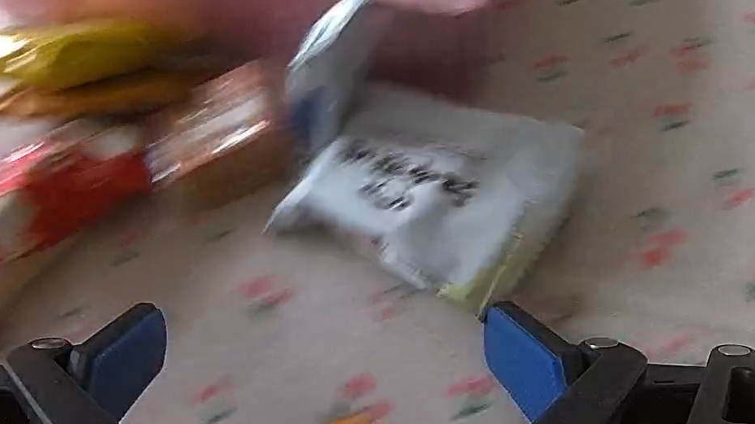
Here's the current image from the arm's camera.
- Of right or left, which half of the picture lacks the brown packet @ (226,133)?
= right
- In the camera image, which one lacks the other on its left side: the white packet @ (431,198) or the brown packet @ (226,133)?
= the brown packet
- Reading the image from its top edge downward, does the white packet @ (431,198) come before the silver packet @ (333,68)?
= no
